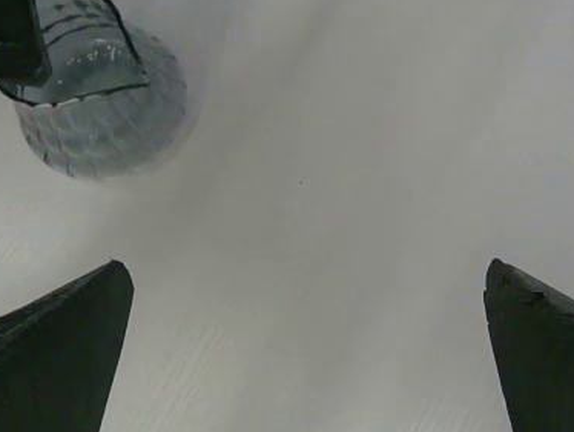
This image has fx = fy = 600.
Question: Tell me if the surface at (539, 88) is nearer to the camera than 10 inches.
Answer: no

Question: What is the distance between the camera and the surface at (181, 400)?
Answer: roughly 15 inches

Question: At what distance from the camera does the surface at (519, 48) appear?
Answer: roughly 16 inches

Question: From this vantage point, how far off is the surface at (301, 420)?
Answer: roughly 14 inches

Question: Range to the surface at (404, 383)?
Answer: roughly 14 inches

